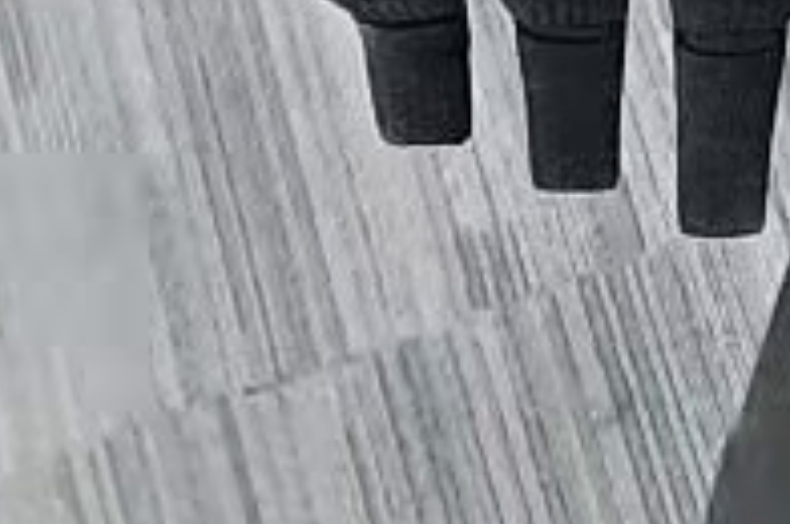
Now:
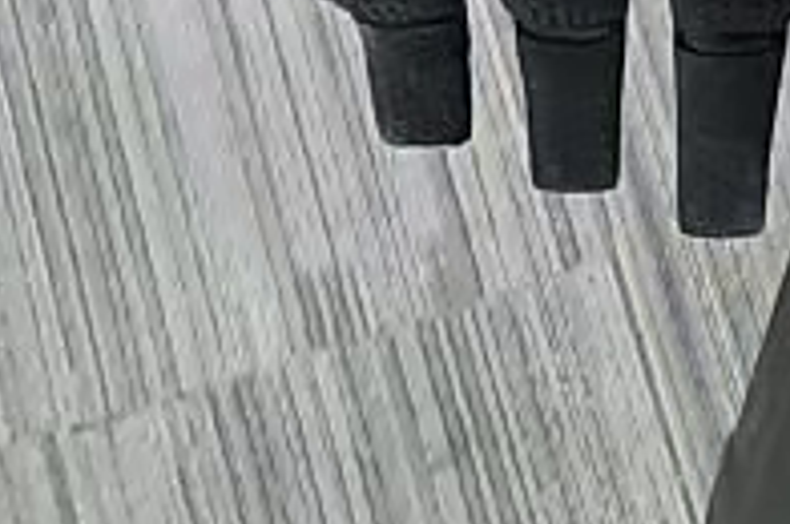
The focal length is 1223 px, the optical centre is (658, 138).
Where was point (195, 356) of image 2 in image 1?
[362, 320]
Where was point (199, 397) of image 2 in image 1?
[366, 359]
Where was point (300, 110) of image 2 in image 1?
hidden
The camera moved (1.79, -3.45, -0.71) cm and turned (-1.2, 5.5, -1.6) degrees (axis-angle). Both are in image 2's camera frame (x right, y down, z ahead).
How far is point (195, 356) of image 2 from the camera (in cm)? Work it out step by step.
Match in image 1: (362, 320)
Lens distortion: small
Without the rotation = (362, 320) rotated by (1.2, -5.5, 1.6) degrees = (231, 289)
Disparity in y = 289 - 356 = -67 px
Pixels from centre = 289 - 138 = 151 px
Depth = (focal length · move down - pixels from centre · move ahead) / disparity = (1223 · (-3.45) - 151 · (-0.71)) / (-67) = (-4219.35 - (-107.21)) / (-67) = -4112.14 / (-67) = 61.4 cm
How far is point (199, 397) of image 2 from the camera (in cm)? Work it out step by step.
Match in image 1: (366, 359)
Lens distortion: small
Without the rotation = (366, 359) rotated by (1.2, -5.5, 1.6) degrees = (234, 328)
Disparity in y = 328 - 397 = -69 px
Pixels from centre = 328 - 138 = 190 px
Depth = (focal length · move down - pixels from centre · move ahead) / disparity = (1223 · (-3.45) - 190 · (-0.71)) / (-69) = (-4219.35 - (-134.9)) / (-69) = -4084.45 / (-69) = 59.2 cm
